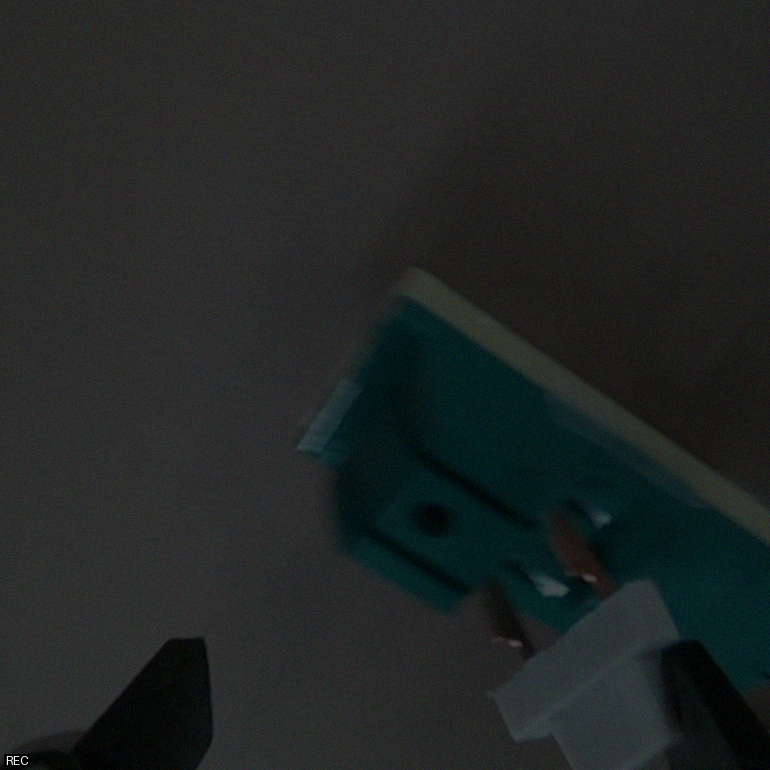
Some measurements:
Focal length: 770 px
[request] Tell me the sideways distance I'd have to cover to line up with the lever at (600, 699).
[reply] 0.032 m to the right.
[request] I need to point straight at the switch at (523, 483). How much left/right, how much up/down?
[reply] 0.017 m to the right, then 0.041 m up.
